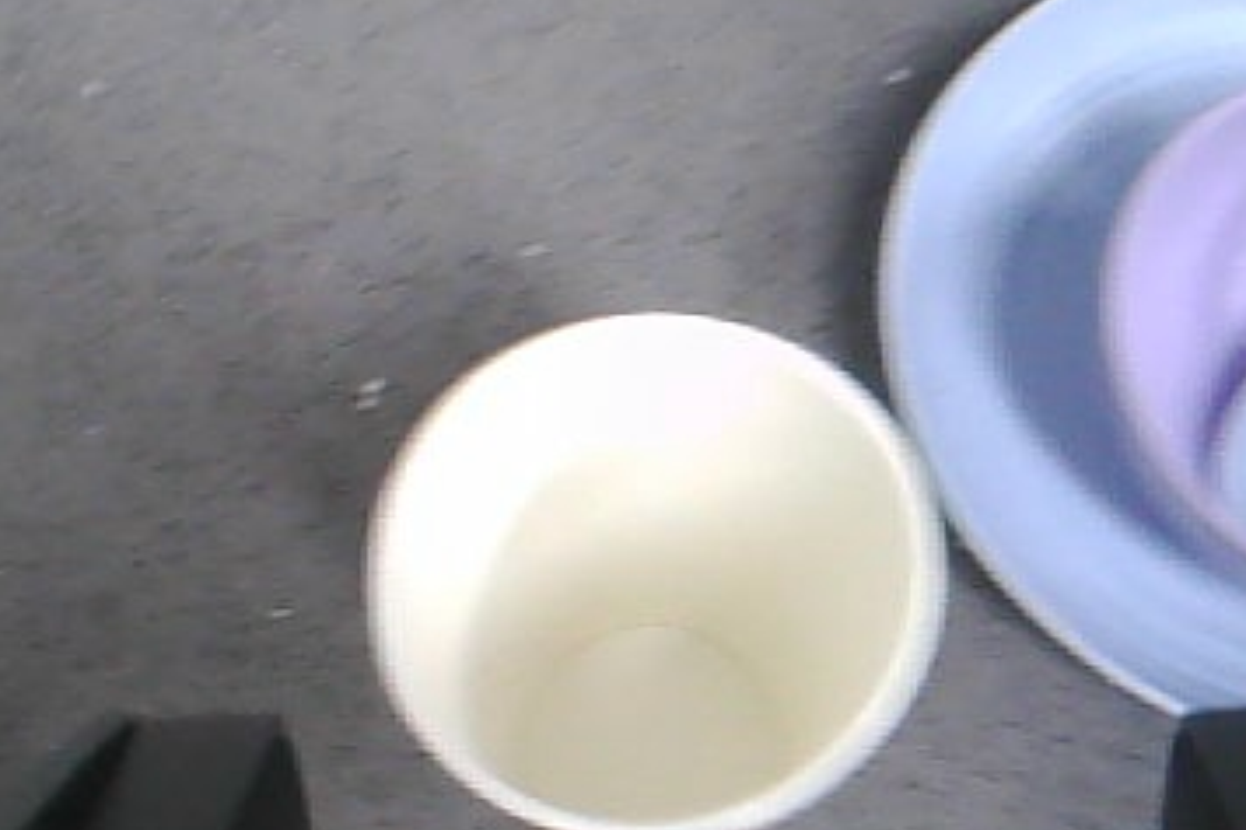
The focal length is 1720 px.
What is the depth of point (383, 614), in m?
0.28
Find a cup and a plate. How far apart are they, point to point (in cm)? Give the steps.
Cup: at (656, 565), depth ≈ 36.1 cm
Plate: at (1030, 148), depth ≈ 44.3 cm
Offset in the image plane ≈ 13.6 cm
Depth offset = 44.3 - 36.1 = 8.2 cm
Straight-line distance = √(offset in the image plane² + depth offset²) = √(13.6² + 8.2²) = 15.9 cm
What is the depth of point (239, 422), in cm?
42.6
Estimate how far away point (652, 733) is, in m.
0.39
